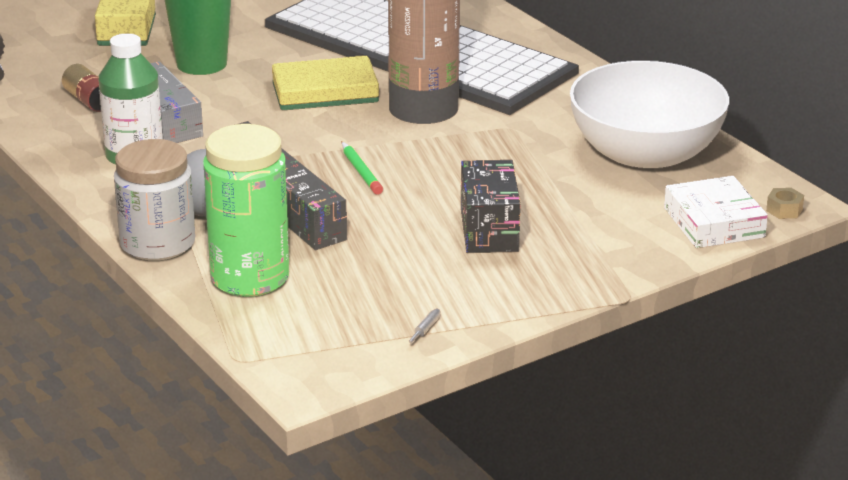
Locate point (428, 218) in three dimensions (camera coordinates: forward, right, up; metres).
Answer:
(1.976, 0.004, 0.021)

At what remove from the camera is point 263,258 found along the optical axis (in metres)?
1.829

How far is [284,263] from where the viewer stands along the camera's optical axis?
1.853 m

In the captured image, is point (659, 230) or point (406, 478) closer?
point (659, 230)

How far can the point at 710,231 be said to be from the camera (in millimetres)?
1925

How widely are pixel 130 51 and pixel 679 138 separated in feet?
1.831

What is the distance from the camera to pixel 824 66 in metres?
2.131

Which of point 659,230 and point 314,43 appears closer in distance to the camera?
point 659,230

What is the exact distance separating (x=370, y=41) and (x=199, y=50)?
0.649 ft

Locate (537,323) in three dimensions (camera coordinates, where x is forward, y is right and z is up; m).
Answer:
(1.817, 0.103, -0.076)

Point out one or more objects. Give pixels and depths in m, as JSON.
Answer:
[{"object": "marker", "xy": [362, 169], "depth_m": 2.040}, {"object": "battery", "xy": [83, 85], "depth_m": 2.164}]

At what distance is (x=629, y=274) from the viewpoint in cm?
189.0

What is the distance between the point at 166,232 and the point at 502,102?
17.81 inches

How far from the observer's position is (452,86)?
214.4 cm

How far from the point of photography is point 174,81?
2.141 m

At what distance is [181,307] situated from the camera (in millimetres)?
1839

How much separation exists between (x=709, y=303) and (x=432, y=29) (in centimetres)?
56.0

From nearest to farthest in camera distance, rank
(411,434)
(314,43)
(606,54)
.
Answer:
(314,43) < (606,54) < (411,434)
